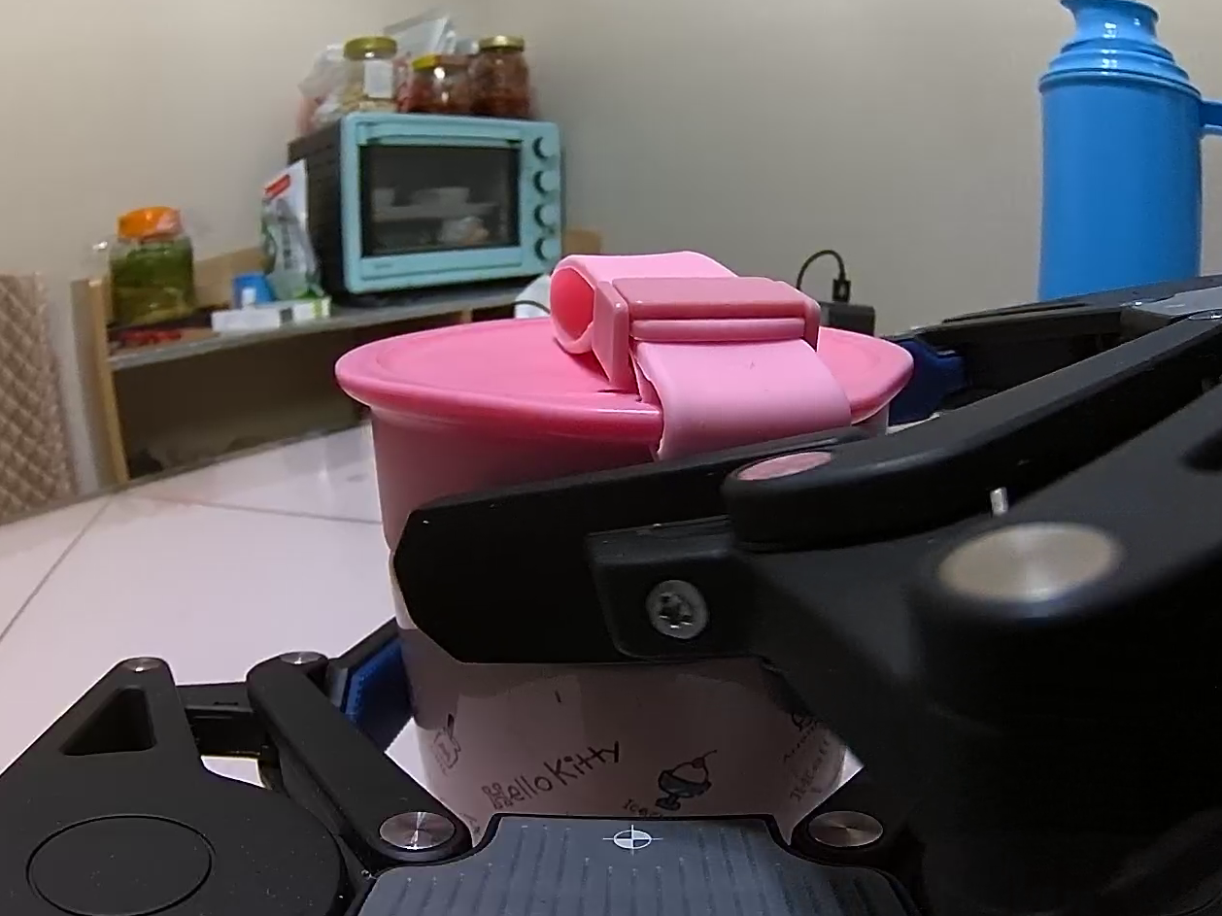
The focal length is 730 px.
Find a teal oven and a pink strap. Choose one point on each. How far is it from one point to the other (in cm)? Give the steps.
Teal oven: pixel (415, 199), depth: about 113.1 cm
Pink strap: pixel (723, 348), depth: about 7.3 cm
Gap in the image plane: about 54.2 cm
Depth gap = 113.1 - 7.3 = 105.8 cm
Total distance = sqrt(gap in the image plane^2 + depth gap^2) = sqrt(54.2^2 + 105.8^2) = 118.9 cm
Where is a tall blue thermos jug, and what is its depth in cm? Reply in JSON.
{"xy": [1127, 120], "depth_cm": 35.1}
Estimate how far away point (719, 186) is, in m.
1.125
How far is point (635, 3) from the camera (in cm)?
112.6
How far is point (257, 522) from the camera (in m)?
0.403
